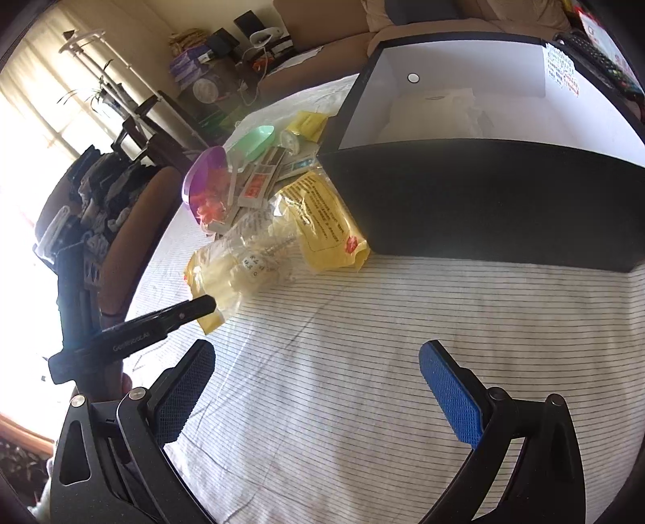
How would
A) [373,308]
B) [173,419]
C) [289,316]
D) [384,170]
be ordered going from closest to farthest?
[173,419], [384,170], [373,308], [289,316]

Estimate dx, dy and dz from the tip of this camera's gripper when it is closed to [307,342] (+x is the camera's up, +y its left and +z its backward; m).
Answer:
(-0.034, 0.012, -0.096)

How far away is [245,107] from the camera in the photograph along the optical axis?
1214 mm

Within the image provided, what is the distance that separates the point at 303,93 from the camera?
54.6 centimetres

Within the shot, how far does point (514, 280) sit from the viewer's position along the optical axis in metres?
0.158

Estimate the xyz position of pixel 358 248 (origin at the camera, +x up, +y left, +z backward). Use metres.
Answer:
(0.018, -0.038, -0.230)

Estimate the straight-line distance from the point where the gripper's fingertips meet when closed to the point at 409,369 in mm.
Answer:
92

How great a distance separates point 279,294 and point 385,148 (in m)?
0.193

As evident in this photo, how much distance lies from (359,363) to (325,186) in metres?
0.190

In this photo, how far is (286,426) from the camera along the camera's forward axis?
0.191 meters

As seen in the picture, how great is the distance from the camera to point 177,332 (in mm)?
327

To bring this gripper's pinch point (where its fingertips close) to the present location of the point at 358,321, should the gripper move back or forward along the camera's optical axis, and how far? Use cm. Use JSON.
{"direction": "forward", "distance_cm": 8.3}

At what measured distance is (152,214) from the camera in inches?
34.34

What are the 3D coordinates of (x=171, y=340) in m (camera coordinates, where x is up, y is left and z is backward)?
(-0.115, 0.231, -0.326)

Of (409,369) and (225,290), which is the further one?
(225,290)

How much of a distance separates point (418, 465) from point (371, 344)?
0.367 ft

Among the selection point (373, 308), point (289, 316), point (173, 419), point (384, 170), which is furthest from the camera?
point (289, 316)

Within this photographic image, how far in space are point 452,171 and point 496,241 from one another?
77 millimetres

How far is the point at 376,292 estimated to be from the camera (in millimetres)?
218

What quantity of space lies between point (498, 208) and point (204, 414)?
1.139 feet

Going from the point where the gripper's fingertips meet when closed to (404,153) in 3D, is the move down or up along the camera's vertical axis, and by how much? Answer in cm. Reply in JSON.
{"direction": "up", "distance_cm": 9.9}

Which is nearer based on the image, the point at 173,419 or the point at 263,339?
the point at 173,419

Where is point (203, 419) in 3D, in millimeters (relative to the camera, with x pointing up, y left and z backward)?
(-182, 138, -232)

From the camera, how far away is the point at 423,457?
0.129 metres

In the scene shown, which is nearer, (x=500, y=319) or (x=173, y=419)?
(x=173, y=419)

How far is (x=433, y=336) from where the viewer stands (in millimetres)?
174

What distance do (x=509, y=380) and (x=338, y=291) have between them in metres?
0.174
